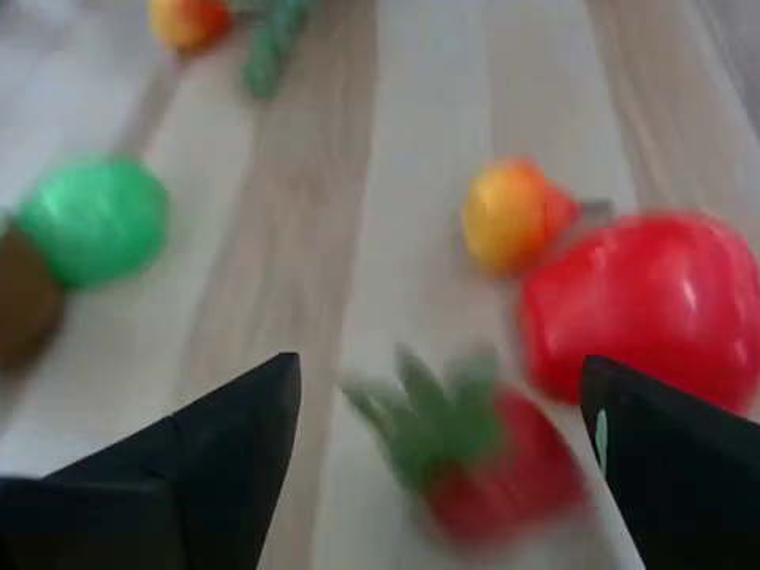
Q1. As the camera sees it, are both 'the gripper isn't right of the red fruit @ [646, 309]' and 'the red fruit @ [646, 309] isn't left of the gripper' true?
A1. yes

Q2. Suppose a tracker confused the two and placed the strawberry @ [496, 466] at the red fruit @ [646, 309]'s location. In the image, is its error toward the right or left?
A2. right

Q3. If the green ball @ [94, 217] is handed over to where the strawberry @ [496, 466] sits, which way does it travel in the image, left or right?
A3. right

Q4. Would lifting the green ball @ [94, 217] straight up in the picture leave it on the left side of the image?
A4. yes

